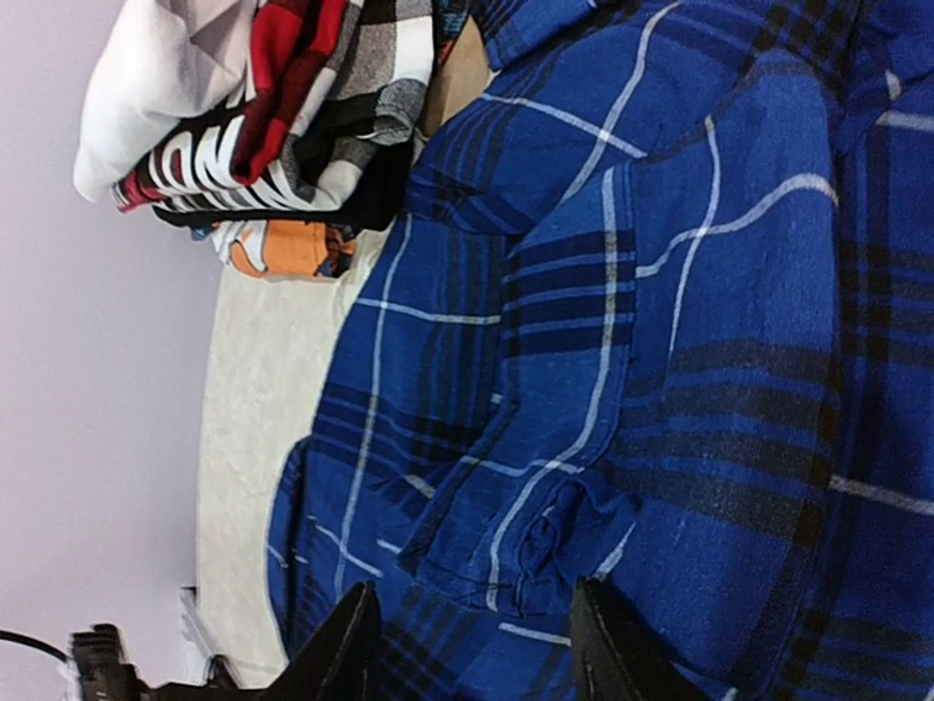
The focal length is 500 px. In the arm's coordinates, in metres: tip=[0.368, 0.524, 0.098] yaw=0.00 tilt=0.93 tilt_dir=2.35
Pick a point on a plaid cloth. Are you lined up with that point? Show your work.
Plaid cloth: at (634, 354)
Spot straight below the gripper: (609, 549)
Offset right in the image ≈ 0.008 m
Offset up in the image ≈ 0.058 m
Image right, in the arm's axes = (cos(yaw), sin(yaw)) = (cos(0.00), sin(0.00)) = (1.000, 0.000)
Image up, in the arm's axes = (-sin(yaw), cos(yaw)) = (0.000, 1.000)
Move = offset right * image right + offset up * image up = 0.008 * (1.000, 0.000) + 0.058 * (0.000, 1.000) = (0.008, 0.058) m
Goal = tip + move = (0.368, 0.524) + (0.008, 0.058) = (0.376, 0.582) m
Length of the move = sqrt(0.008^2 + 0.058^2) = 0.059 m
Lined up (within 0.02 m)? 0.059 >= 0.02, so no
